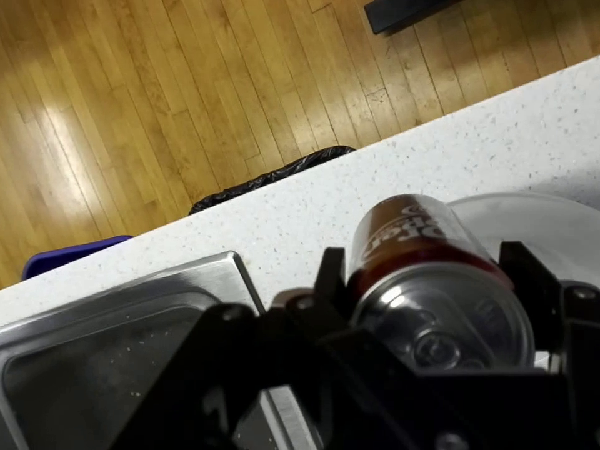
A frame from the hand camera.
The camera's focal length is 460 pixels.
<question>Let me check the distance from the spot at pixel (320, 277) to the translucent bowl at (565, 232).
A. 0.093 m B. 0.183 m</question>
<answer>B</answer>
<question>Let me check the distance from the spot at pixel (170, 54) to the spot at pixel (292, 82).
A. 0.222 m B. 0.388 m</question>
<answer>B</answer>
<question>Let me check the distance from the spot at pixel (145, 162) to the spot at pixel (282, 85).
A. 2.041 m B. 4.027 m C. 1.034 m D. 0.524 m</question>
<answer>D</answer>
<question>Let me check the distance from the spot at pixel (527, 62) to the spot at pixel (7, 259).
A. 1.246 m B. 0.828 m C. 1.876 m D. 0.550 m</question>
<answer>C</answer>
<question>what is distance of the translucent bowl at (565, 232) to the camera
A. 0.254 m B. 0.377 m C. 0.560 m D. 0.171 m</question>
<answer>A</answer>
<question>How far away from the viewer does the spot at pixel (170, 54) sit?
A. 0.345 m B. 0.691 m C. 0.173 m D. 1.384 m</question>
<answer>D</answer>
